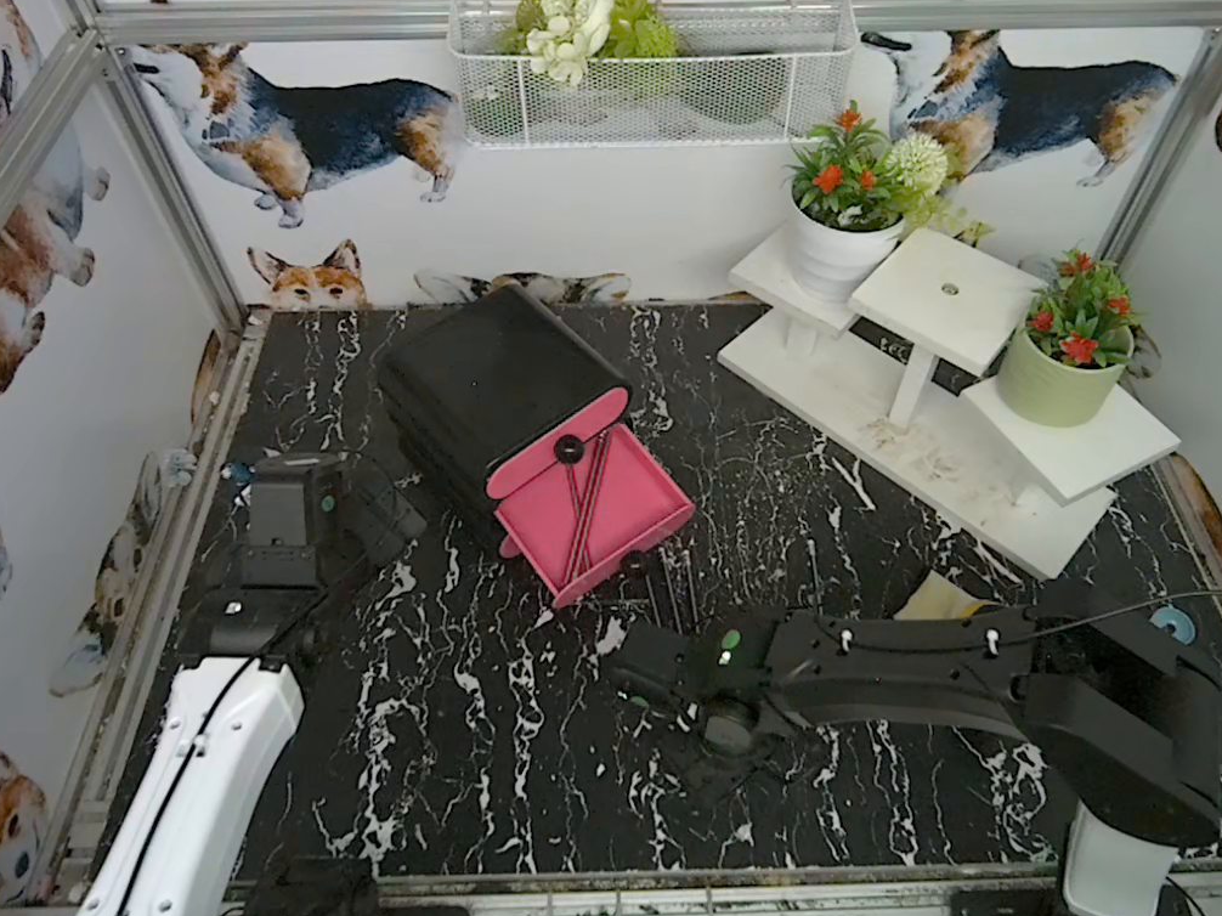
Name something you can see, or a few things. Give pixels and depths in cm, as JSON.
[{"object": "green pot red flowers", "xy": [1064, 362], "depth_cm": 83.3}, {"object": "white pot red flowers", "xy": [853, 192], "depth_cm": 92.1}, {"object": "green fern white flowers", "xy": [573, 12], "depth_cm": 81.1}]
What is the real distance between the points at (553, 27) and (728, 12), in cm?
20.5
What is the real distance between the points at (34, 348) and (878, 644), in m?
0.789
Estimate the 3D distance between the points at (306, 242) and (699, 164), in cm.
52.1
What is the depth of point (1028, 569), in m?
0.977
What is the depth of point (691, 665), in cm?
68.4
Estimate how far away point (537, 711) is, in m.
0.887
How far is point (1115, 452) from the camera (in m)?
0.891
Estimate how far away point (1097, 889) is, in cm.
61.4
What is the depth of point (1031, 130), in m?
1.095
